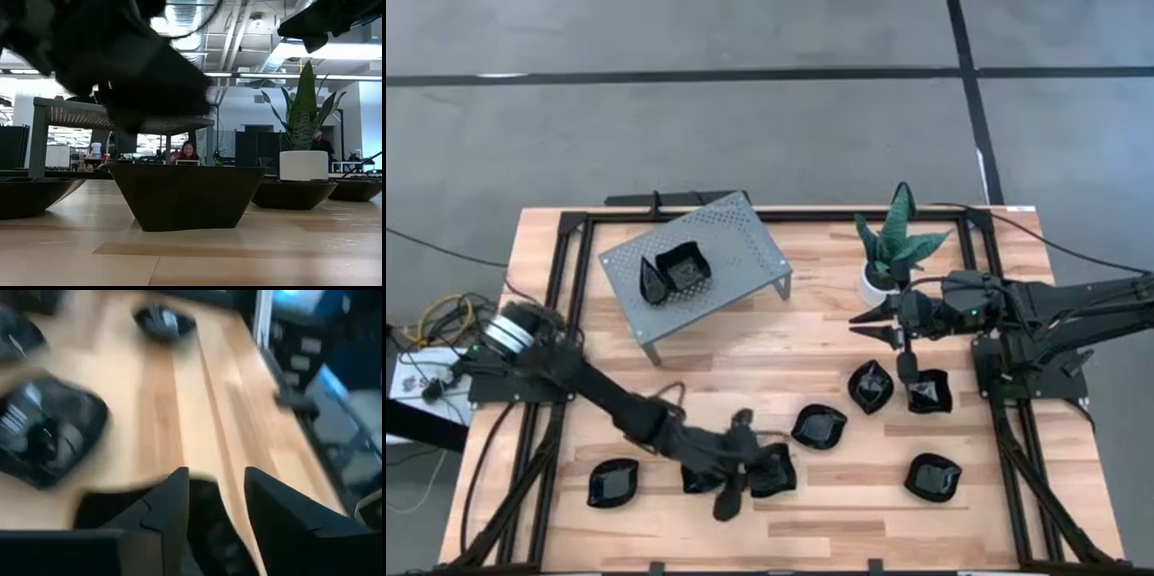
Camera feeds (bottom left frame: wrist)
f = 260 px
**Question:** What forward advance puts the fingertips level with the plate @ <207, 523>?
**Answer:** 5.1 cm

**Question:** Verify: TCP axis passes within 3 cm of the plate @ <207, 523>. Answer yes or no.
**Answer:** no

